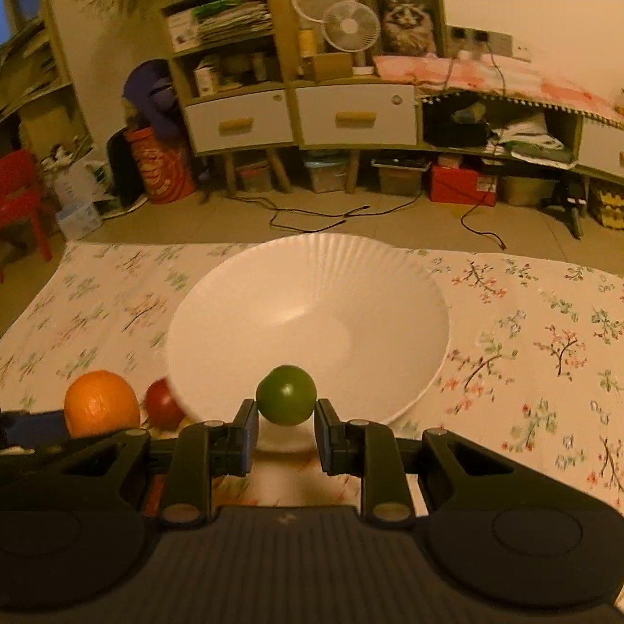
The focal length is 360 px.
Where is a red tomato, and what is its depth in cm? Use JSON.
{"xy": [164, 414], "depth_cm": 23.8}
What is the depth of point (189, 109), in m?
1.022
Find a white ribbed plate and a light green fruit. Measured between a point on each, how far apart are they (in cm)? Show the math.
White ribbed plate: pixel (345, 308), depth ≈ 29.5 cm
Light green fruit: pixel (287, 395), depth ≈ 14.4 cm
Difference in the image plane ≈ 6.5 cm
Depth difference = 29.5 - 14.4 = 15.1 cm
Straight-line distance = sqrt(difference in the image plane^2 + depth difference^2) = sqrt(6.5^2 + 15.1^2) = 16.4 cm
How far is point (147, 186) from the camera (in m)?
1.337
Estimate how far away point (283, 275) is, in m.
0.318
